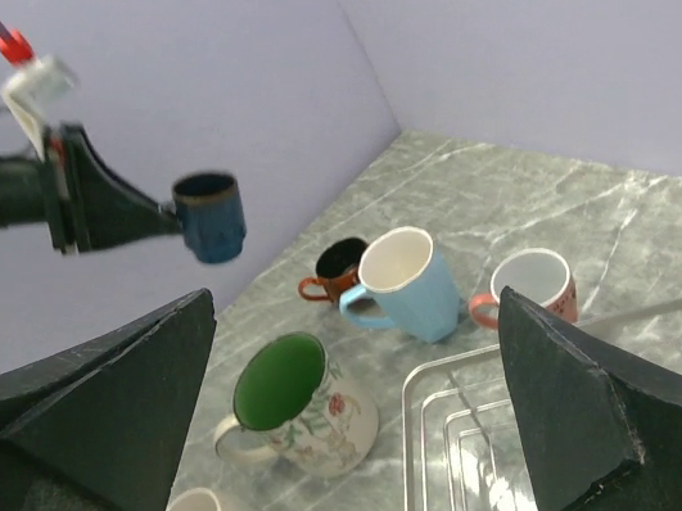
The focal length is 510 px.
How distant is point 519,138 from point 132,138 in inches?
20.50

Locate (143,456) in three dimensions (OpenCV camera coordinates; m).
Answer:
(-0.041, 0.042, 0.109)

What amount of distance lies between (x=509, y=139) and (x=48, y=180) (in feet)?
1.86

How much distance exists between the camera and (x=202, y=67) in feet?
2.27

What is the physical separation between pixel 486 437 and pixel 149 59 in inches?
23.42

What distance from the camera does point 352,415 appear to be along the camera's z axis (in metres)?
0.48

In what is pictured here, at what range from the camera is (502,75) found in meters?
0.63

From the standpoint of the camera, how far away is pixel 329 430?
46.1 cm

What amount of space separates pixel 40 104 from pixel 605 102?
543 mm

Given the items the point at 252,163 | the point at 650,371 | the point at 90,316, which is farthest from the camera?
the point at 252,163

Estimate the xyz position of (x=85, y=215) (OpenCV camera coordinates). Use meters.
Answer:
(-0.214, -0.034, 0.434)

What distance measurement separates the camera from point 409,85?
0.80 metres

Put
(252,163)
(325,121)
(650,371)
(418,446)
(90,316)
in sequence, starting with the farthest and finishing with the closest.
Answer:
(325,121) > (252,163) > (90,316) > (418,446) > (650,371)

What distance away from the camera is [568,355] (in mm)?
93

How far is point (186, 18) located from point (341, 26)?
0.801 feet

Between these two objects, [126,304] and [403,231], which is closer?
[403,231]

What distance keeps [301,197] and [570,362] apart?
0.76 metres

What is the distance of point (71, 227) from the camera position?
43.2 centimetres

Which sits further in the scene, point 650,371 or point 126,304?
point 126,304

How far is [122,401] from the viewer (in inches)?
3.92

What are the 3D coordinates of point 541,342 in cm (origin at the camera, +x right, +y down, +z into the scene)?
(4.4, 1.9, 10.8)

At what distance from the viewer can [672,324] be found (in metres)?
0.43

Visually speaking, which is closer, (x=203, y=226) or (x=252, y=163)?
(x=203, y=226)
